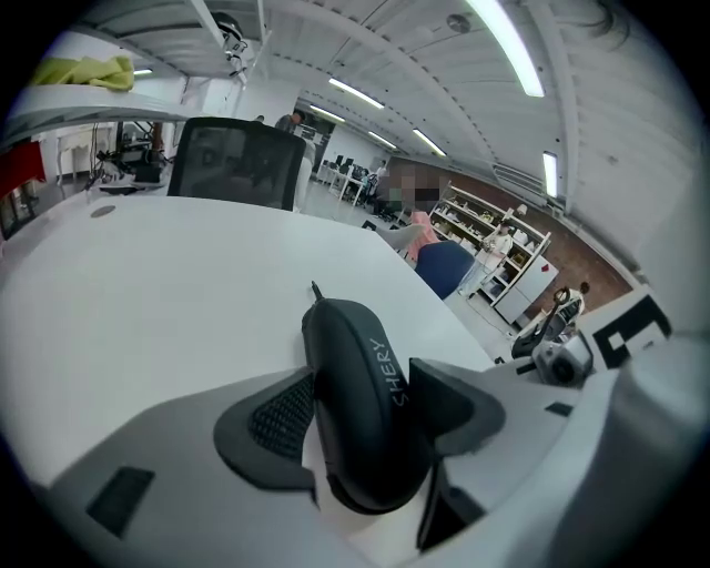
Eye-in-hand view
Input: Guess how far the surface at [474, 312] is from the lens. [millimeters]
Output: about 2614 millimeters
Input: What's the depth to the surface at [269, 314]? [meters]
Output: about 0.166 meters
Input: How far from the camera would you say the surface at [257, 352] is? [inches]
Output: about 5.2 inches
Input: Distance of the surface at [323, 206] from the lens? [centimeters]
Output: about 364.8 centimeters
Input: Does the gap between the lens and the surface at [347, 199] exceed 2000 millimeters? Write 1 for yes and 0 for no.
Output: 1
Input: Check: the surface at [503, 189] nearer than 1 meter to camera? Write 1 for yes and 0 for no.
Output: 0
